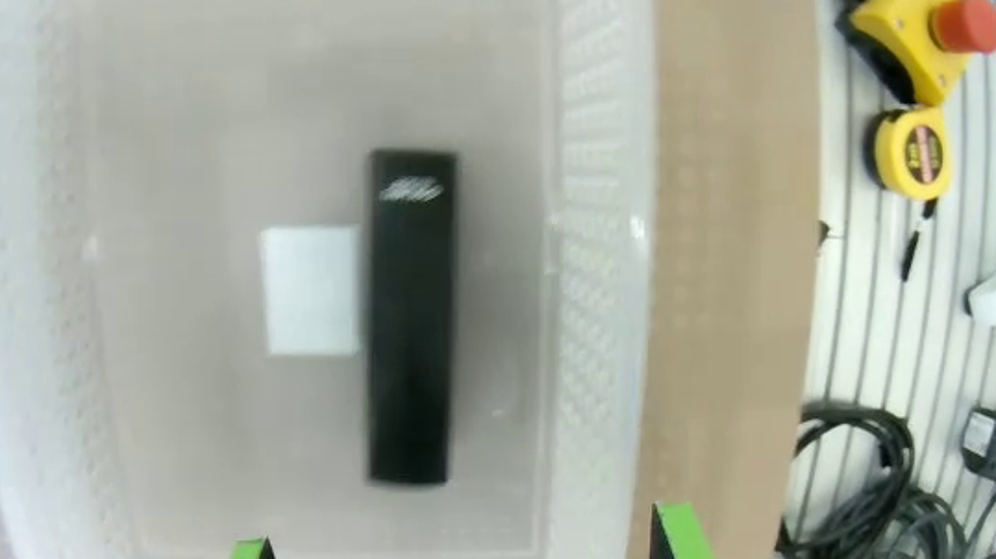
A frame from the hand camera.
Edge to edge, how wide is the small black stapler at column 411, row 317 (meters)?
About 0.029 m.
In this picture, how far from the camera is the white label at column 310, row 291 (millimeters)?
About 258 mm.
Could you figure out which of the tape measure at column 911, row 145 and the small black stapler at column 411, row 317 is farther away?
The tape measure.
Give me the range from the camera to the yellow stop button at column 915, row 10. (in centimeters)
About 29.3 cm.
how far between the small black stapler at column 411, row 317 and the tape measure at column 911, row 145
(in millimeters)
About 358 mm.
